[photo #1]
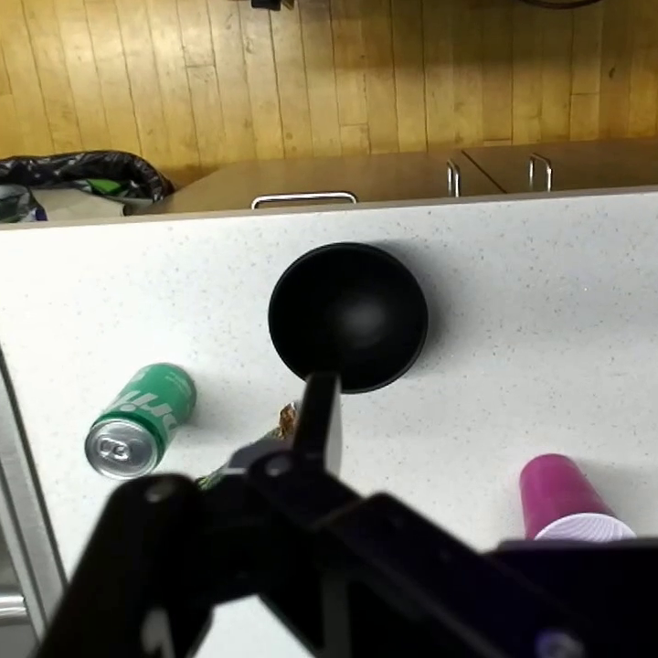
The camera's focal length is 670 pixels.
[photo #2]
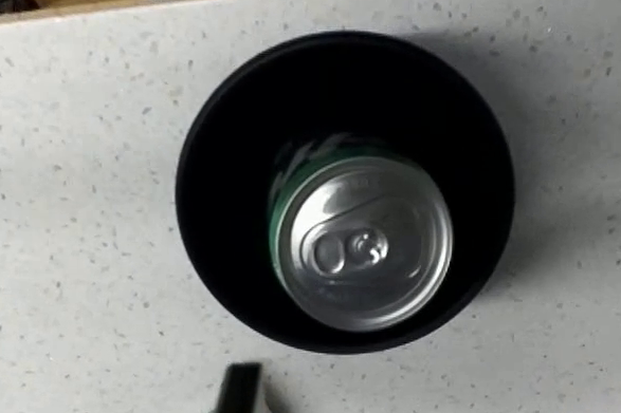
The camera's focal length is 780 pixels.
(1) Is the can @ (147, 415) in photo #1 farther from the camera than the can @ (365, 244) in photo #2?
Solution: yes
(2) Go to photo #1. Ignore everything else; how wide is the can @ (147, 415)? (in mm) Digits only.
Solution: 55
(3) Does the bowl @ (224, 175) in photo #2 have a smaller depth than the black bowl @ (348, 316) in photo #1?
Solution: yes
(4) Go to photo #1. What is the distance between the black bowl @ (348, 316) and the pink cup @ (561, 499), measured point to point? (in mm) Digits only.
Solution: 234
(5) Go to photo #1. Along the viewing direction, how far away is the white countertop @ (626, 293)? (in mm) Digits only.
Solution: 572
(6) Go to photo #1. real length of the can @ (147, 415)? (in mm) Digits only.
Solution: 108
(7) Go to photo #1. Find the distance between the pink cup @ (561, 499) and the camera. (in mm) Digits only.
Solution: 557
